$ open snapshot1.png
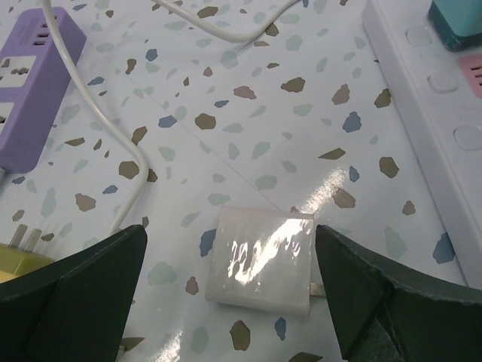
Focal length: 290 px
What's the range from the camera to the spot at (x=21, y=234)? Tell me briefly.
Estimated at 20.4 cm.

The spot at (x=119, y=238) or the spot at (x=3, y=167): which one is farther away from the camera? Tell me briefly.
Probably the spot at (x=3, y=167).

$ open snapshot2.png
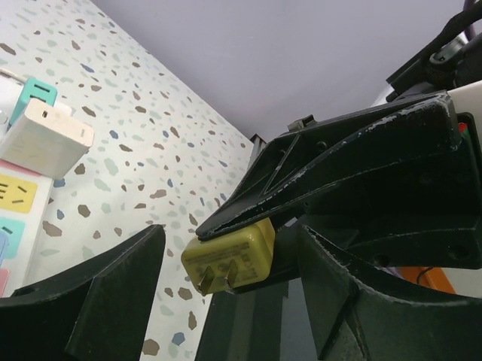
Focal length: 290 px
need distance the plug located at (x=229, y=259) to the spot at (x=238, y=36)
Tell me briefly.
They're about 60.3 cm apart.

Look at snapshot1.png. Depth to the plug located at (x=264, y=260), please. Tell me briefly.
15.9 cm from the camera.

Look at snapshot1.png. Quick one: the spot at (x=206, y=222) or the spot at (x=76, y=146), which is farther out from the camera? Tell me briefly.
the spot at (x=76, y=146)

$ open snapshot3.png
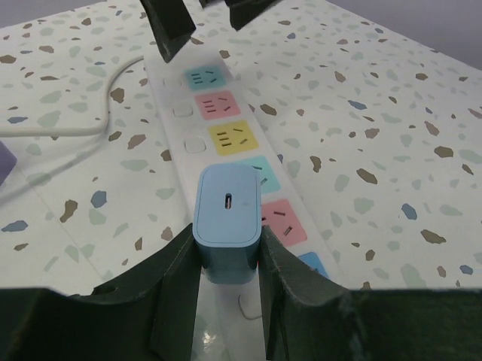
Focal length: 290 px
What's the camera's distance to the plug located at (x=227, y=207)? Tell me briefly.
Looks like 12.2 cm.

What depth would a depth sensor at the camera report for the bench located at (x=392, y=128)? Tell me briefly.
Maybe 30.9 cm.

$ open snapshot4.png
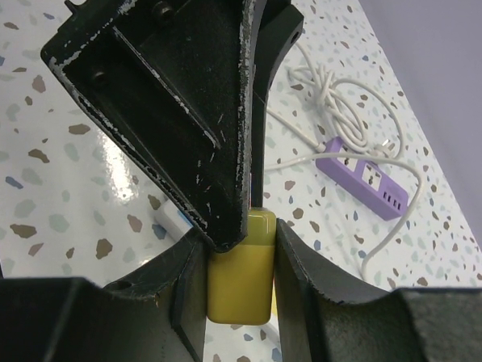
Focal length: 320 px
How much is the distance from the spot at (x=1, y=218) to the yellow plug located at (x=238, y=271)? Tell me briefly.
I'd say 26.4 cm.

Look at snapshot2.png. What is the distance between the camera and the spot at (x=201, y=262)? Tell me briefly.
That's 14.3 cm.

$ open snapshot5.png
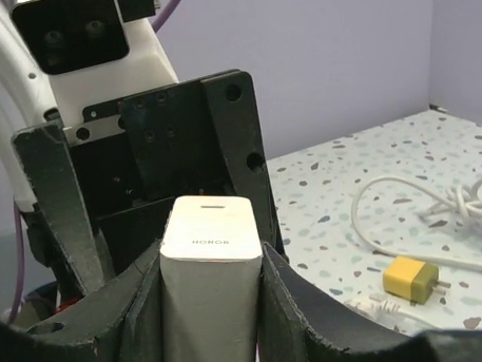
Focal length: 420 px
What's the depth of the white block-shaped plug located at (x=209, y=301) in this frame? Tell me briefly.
That's 11.1 cm.

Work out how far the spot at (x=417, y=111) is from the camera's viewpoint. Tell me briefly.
The camera is 98.2 cm from the spot at (x=417, y=111).

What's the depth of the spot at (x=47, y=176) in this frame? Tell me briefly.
16.5 cm or so.

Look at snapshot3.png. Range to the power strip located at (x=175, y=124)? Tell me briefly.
The power strip located at (x=175, y=124) sits about 24.1 cm away.

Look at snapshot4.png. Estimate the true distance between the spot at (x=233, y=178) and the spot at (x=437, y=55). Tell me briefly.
Roughly 68.4 cm in a straight line.

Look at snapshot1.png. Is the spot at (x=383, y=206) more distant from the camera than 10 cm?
yes

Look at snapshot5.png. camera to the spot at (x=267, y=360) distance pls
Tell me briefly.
10.8 cm.

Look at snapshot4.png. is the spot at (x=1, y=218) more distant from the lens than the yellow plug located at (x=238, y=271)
yes

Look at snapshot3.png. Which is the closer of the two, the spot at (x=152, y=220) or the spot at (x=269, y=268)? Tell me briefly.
Should be the spot at (x=269, y=268).

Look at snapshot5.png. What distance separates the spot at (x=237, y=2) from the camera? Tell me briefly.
The camera is 75.7 cm from the spot at (x=237, y=2).

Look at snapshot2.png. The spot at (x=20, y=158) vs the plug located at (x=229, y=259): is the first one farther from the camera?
yes

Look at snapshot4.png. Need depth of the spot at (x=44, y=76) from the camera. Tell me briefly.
Looks like 33.6 cm.

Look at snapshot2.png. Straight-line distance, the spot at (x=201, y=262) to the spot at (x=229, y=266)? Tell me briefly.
It comes to 1.4 cm.

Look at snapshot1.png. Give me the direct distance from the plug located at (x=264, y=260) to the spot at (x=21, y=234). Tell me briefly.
17.4 cm

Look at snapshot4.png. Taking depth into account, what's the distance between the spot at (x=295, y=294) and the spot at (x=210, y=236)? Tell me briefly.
Straight line: 4.4 cm.

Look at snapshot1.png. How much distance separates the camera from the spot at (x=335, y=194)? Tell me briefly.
19.7 cm.

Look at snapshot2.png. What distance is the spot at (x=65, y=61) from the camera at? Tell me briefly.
Approximately 43.5 cm.

